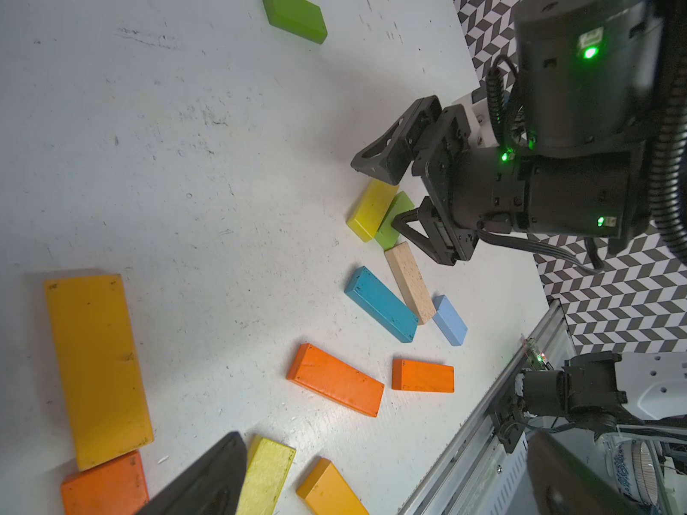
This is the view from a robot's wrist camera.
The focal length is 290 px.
Prompt: tool tip to the yellow block at (98, 365), distance please
Give it in inches. Round it.
Response: 6

Prompt: how far is the hand from the dark green block at (296, 16) at the finger tips
Give it in inches. Round it.
Response: 14

Prompt: In a straight line, how far is the orange plank at (319, 371) from the fingertips in inches? Round it.
Response: 6

